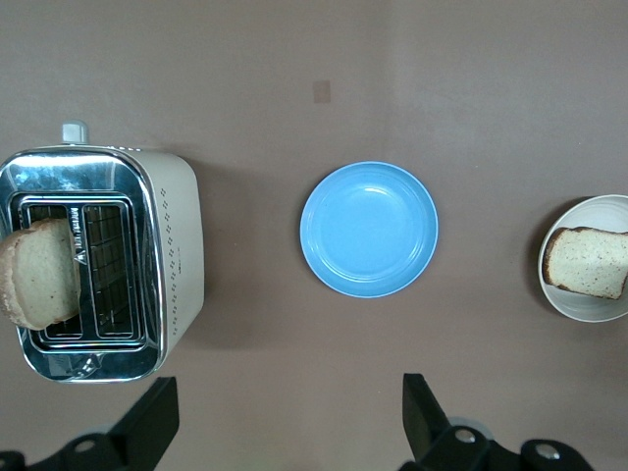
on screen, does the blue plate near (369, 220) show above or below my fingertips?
above
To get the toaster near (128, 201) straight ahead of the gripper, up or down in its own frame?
up
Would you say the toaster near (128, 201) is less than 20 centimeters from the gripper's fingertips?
no
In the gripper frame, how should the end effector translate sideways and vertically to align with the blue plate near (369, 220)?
8.6 centimeters right, 5.6 centimeters up
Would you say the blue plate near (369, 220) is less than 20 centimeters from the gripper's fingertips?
no
